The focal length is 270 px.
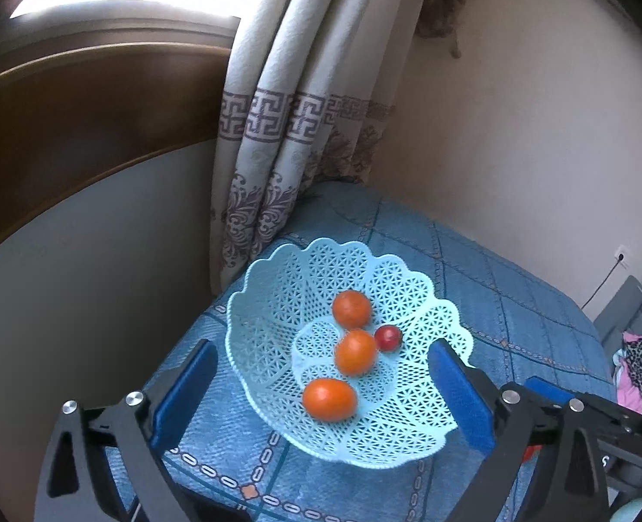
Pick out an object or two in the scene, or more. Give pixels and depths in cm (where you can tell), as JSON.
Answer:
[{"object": "light blue lattice basket", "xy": [410, 287], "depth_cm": 27.8}, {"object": "small red fruit", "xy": [387, 337], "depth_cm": 24.4}, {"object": "wooden sill", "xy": [77, 127]}, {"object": "patterned curtain", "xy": [280, 127], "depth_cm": 22.7}]

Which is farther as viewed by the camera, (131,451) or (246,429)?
(246,429)

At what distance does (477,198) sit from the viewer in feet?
3.357

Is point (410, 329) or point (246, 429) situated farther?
point (410, 329)

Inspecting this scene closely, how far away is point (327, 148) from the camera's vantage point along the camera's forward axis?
0.548 m

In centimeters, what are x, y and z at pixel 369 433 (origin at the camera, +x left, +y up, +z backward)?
(-3.7, -13.2, -17.3)

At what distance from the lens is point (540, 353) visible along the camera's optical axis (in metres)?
0.308

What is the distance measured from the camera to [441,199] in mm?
1091

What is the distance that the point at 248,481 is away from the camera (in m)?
0.134

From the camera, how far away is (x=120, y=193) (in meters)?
0.190

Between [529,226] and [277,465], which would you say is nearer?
[277,465]

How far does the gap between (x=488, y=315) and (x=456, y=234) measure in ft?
0.802

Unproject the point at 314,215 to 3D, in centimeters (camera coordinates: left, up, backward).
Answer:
(0.9, 6.4, -37.9)

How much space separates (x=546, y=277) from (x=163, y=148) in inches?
62.65

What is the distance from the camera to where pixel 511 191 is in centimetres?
94.4

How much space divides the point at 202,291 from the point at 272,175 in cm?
23.0

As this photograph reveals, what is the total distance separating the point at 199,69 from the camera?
0.663ft

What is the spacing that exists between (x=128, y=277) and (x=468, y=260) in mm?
531
